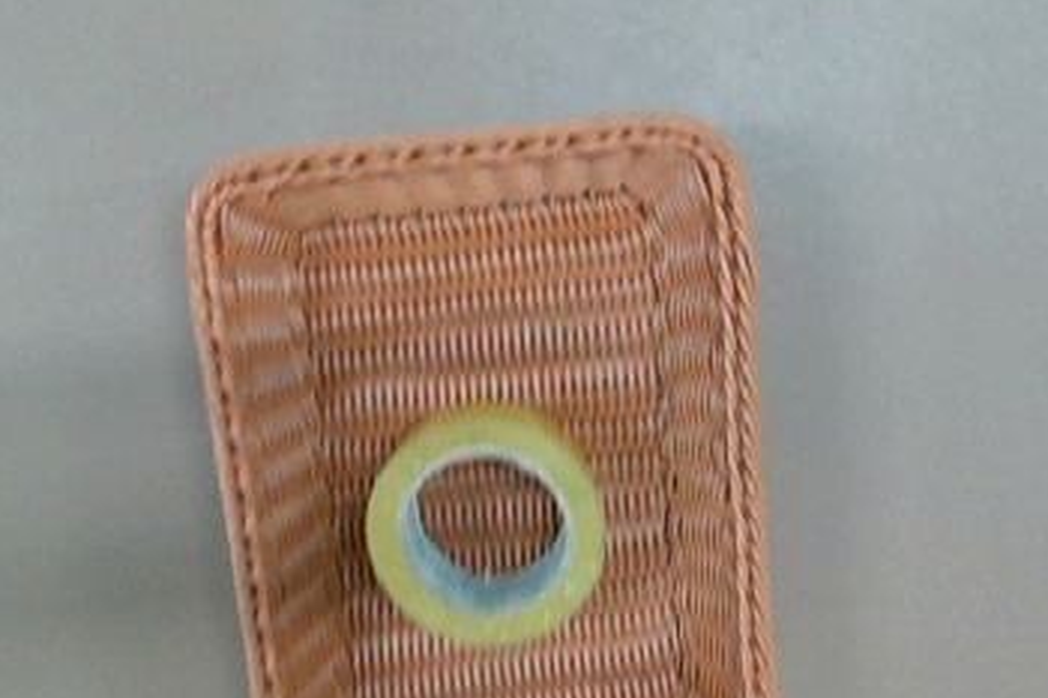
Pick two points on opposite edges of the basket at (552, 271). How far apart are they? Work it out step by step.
Physical size: about 24.4 cm
Edge pixels: (228, 517), (758, 467)
Size in pixels = sqrt((758 - 228)^2 + (517 - 467)^2) = 532 px
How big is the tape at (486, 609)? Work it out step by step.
Physical size: about 11.6 cm
Edge pixels: (485, 405), (485, 645)
Size in pixels = 645 - 405 = 240 px
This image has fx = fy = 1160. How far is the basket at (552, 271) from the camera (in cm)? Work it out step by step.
Distance from the camera = focal length * physical size / size in pixels = 1160 * 24.4 / 532 = 53.2 cm
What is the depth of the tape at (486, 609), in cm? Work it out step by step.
Distance from the camera = focal length * physical size / size in pixels = 1160 * 11.6 / 240 = 56.1 cm
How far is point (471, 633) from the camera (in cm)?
56.1
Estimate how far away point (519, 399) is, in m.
0.580
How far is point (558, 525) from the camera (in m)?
0.598
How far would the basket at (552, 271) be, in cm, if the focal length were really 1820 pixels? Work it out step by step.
Distance from the camera = focal length * physical size / size in pixels = 1820 * 24.4 / 532 = 83.5 cm
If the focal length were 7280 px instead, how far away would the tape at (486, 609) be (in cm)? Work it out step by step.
Distance from the camera = focal length * physical size / size in pixels = 7280 * 11.6 / 240 = 351.9 cm
